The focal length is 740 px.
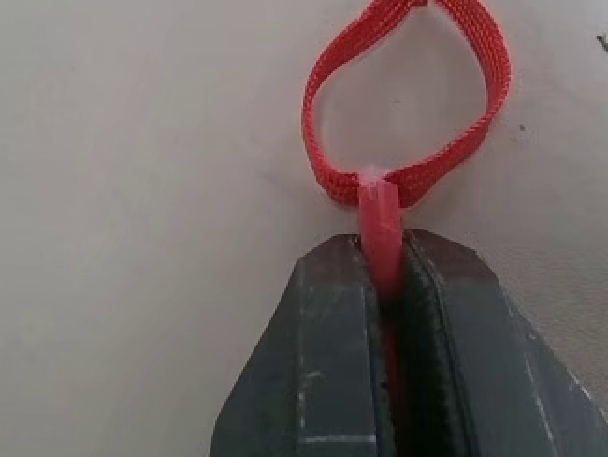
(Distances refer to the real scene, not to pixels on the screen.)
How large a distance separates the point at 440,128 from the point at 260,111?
1.10 inches

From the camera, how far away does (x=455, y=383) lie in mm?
66

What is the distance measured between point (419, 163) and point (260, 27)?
36 millimetres

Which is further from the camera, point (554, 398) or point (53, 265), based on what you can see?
point (53, 265)

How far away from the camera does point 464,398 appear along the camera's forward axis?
0.064m

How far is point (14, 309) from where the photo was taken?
0.352 feet

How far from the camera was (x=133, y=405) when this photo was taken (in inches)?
3.91

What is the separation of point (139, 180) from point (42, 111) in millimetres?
23

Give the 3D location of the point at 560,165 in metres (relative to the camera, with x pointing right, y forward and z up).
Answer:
(0.037, 0.106, 0.009)

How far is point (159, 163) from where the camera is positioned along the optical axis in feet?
0.376

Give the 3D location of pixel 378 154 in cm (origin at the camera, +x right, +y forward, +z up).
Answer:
(1.1, 11.0, 1.1)

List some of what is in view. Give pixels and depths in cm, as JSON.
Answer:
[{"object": "red keychain", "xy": [403, 113], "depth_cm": 11.3}]

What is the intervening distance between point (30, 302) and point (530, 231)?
72 mm

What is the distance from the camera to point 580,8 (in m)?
0.118

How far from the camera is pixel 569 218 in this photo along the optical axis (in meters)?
0.103

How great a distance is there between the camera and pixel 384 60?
11.7 cm

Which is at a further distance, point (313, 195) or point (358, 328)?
point (313, 195)
